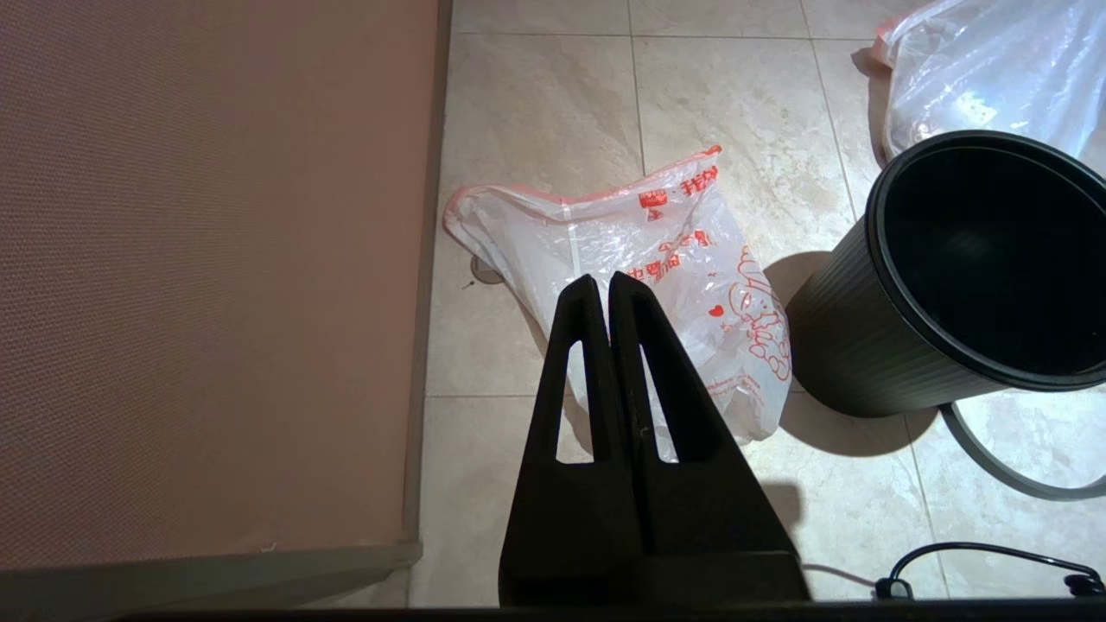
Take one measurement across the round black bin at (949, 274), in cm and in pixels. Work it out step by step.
Physical size ≈ 25.0 cm
Endpoints: (932, 137), (965, 397)
Size in the image = sqrt((965 - 932)^2 + (397 - 137)^2) = 262 px
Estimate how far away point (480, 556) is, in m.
0.63
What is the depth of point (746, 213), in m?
0.84
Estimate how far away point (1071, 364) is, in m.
0.50
